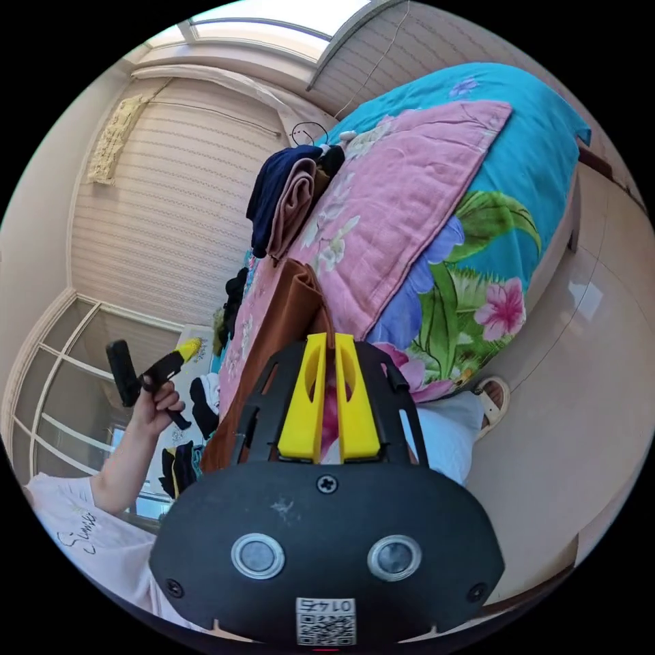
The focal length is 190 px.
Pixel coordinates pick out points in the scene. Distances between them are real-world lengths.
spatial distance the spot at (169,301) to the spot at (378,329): 2.356 m
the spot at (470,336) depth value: 0.138 m
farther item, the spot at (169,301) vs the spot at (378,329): the spot at (169,301)
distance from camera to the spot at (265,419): 0.068 m
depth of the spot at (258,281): 0.629 m
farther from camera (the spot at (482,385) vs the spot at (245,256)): the spot at (245,256)
